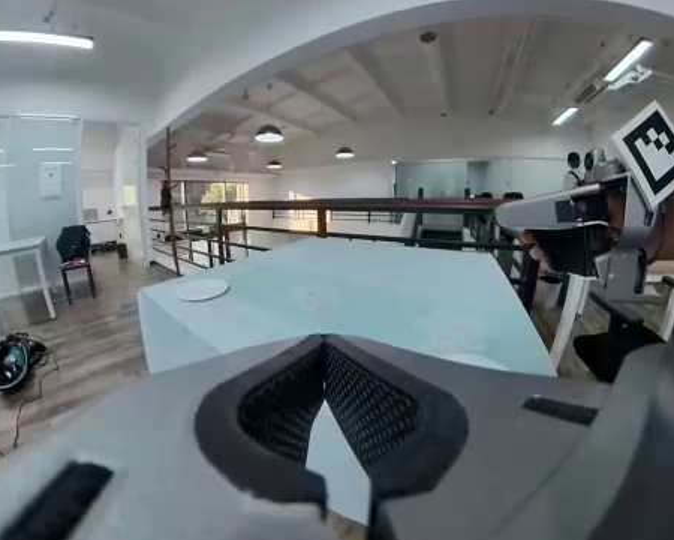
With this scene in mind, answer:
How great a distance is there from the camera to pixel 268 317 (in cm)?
50.4

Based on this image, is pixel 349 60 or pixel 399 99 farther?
pixel 399 99

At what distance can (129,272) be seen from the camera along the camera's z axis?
2721 mm

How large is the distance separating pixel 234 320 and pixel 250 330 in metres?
0.061

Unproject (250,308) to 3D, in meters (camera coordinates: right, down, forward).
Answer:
(-0.210, 0.099, 0.541)

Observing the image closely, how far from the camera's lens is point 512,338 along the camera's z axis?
39.1cm

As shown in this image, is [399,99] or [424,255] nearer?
[424,255]

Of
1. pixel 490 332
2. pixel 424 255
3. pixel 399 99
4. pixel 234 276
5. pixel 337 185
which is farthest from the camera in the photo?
pixel 337 185

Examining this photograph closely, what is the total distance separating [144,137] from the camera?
7.987 ft

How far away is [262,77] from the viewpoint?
1.458 meters

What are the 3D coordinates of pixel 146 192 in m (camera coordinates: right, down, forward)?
(-3.053, -1.110, 2.755)

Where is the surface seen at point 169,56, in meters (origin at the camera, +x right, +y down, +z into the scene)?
(-2.492, -3.066, 1.886)

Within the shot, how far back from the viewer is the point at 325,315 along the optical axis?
0.519 m

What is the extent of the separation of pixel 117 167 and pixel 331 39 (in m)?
3.928

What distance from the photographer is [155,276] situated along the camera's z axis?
8.750 ft

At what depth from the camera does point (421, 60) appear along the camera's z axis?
298.8cm

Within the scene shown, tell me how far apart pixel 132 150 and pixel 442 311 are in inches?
176.06

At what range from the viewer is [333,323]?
489mm

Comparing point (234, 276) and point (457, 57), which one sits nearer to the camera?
point (234, 276)

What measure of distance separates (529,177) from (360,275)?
22.949 feet

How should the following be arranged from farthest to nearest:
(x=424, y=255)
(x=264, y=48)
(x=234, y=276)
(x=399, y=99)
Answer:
(x=399, y=99) → (x=264, y=48) → (x=424, y=255) → (x=234, y=276)

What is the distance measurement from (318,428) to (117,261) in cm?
494.0

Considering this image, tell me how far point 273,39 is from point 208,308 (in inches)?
78.26
